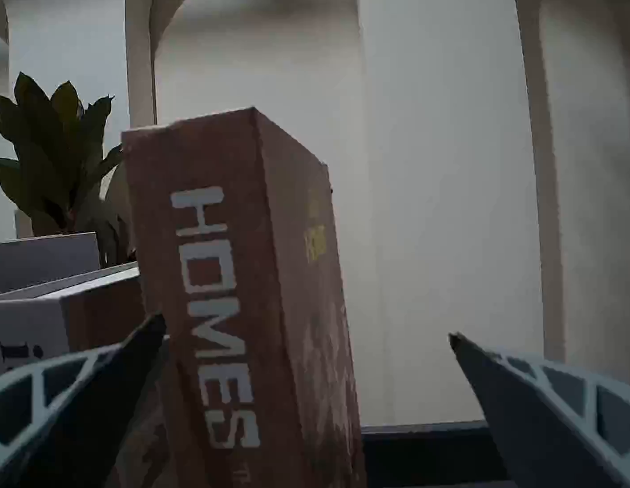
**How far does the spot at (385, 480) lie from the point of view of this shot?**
359 millimeters or so.

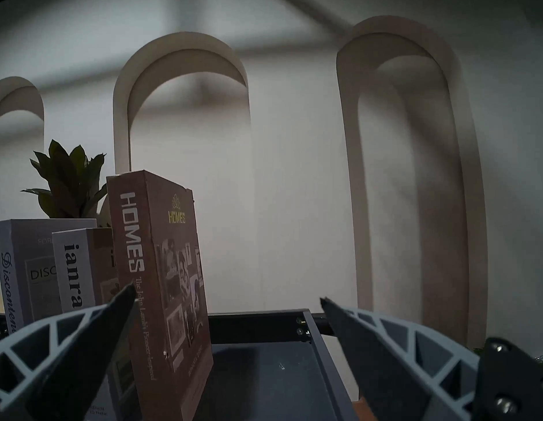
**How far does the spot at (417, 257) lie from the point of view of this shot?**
1709 millimeters or so.

